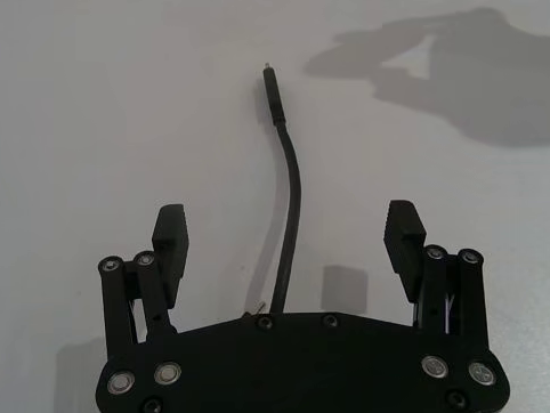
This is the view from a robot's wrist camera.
Q: How far away from the viewer does pixel <210, 381> sit? Use millimetres. Return JSON.
A: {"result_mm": 106}
Q: How far away from the viewer does pixel <461, 349> sit? Use millimetres. Return JSON.
A: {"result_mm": 112}
Q: How far away from the viewer does pixel <464, 136> sit? Use millimetres. Return JSON.
A: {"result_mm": 244}
Q: How far away from the viewer does pixel <81, 253> sit? Use millimetres. Return JSON.
A: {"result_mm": 242}
Q: How far away from the viewer does pixel <301, 377> sit? Use millimetres. Return JSON.
A: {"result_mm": 106}
